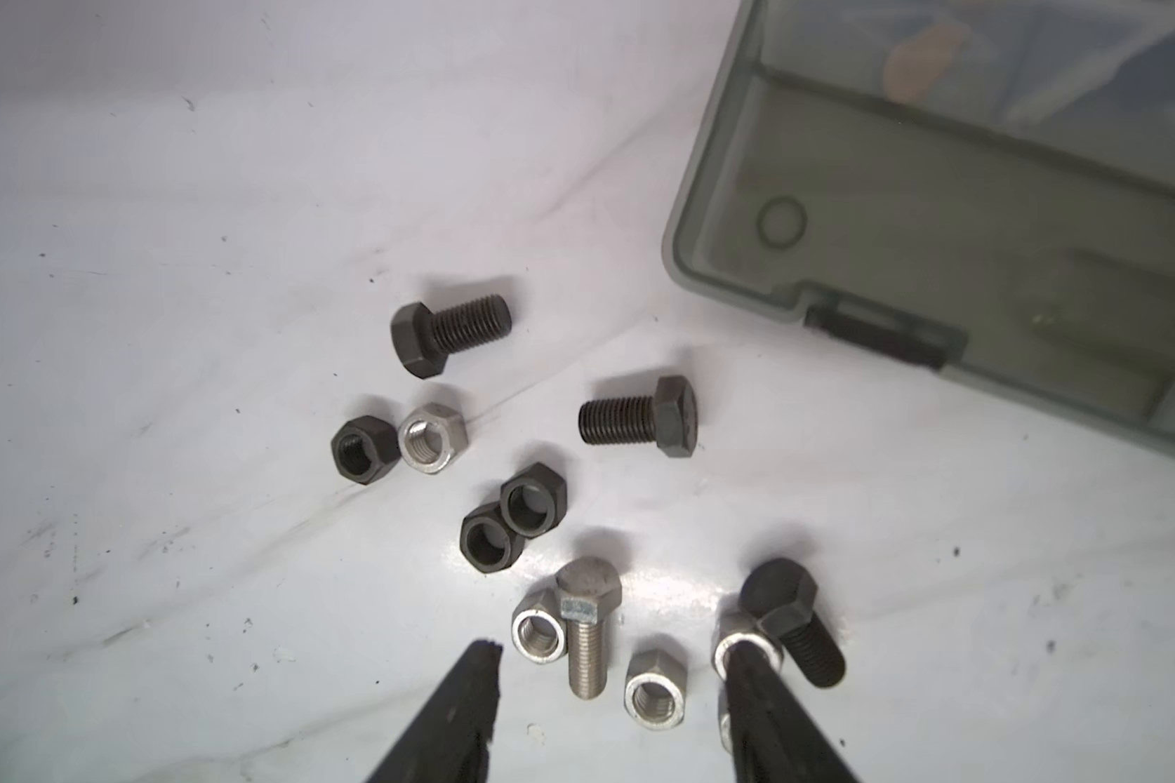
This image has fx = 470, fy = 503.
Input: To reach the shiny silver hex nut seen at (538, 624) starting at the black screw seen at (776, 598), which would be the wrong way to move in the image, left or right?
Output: right
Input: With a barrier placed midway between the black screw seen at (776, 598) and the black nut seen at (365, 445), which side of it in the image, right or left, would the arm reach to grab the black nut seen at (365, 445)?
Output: left
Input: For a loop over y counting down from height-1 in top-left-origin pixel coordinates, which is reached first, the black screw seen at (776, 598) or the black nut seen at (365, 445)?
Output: the black screw
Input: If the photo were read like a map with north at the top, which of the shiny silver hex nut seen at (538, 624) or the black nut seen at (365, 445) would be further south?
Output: the shiny silver hex nut
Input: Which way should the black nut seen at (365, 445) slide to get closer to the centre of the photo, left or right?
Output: right
